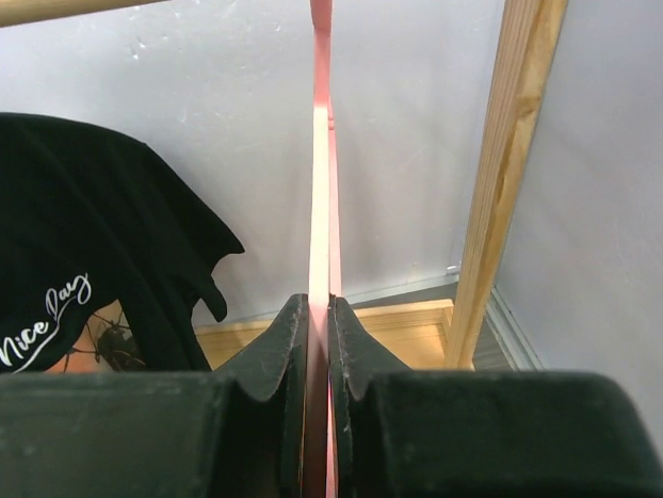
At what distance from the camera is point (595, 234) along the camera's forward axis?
48.8 centimetres

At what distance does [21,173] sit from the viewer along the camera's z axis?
0.328 m

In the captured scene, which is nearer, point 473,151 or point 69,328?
point 69,328

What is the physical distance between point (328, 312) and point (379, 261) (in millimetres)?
612

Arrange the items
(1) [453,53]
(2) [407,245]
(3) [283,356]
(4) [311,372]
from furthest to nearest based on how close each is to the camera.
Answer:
(2) [407,245] > (1) [453,53] > (4) [311,372] > (3) [283,356]

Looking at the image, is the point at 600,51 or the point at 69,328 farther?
the point at 600,51

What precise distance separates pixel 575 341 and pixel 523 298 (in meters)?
0.129

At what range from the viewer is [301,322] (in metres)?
0.115

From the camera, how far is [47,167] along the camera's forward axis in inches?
13.55

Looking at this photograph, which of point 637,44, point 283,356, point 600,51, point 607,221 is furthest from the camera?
point 607,221

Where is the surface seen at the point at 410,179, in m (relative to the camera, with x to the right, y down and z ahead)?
(0.117, -0.102, 0.622)

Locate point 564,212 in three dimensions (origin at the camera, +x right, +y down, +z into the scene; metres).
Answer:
(0.298, -0.046, 0.538)

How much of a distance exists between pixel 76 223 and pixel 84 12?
8.16 inches

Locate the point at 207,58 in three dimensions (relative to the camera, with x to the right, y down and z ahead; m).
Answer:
(-0.137, -0.211, 0.460)

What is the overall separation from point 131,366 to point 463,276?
37.4 centimetres

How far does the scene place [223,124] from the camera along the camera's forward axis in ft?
1.690

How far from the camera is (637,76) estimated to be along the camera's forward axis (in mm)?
392

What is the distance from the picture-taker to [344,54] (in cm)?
48.2

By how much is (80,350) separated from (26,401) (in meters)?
0.407

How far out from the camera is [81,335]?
382mm

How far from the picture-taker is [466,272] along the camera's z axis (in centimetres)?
42.8

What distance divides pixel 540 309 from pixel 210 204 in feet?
1.696

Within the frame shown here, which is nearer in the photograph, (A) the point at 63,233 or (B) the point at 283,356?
(B) the point at 283,356
